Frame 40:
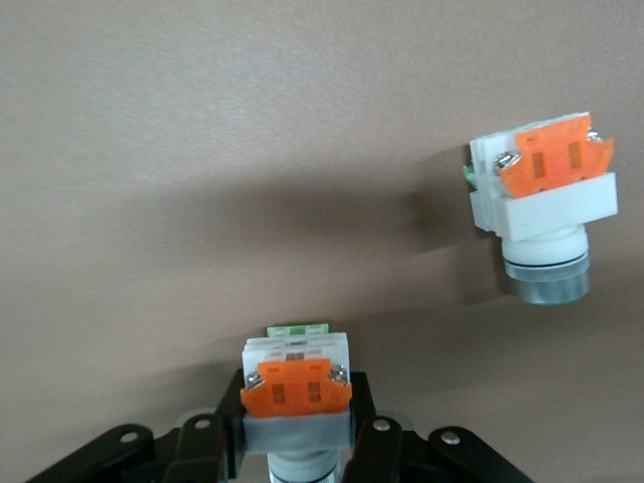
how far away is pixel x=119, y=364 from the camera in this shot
About 0.156 m.

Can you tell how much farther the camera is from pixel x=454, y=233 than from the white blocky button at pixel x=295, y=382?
About 0.024 m.

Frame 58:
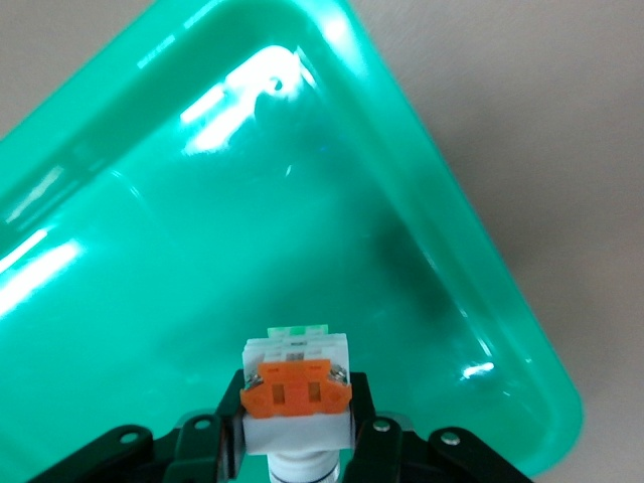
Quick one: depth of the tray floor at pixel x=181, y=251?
About 0.187 m.

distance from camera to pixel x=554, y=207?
About 0.179 m.

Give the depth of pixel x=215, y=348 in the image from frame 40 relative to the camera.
About 0.157 m.

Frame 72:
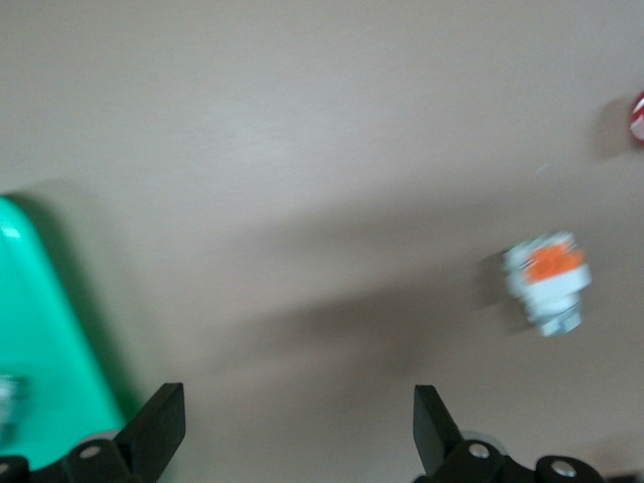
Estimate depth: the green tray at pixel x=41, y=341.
About 0.289 m.

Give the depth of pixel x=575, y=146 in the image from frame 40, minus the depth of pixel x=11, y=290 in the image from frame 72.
-0.158 m.

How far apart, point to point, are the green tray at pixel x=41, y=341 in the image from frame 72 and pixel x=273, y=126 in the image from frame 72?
About 0.236 m.

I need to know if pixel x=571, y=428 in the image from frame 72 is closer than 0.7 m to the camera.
Yes.

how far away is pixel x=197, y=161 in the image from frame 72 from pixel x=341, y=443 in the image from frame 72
About 0.237 m.

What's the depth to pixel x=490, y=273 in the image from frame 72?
About 0.279 m.

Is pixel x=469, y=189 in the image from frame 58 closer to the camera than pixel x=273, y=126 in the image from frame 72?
Yes.

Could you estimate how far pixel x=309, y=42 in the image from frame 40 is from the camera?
About 0.135 m.

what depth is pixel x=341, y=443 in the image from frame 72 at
About 0.302 m.

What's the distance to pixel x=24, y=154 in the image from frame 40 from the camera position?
About 0.137 m.

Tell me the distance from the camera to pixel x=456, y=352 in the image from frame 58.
About 0.201 m.

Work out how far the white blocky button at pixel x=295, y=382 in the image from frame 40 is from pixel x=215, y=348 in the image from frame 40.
About 0.045 m.

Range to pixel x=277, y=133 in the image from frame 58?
About 0.168 m.

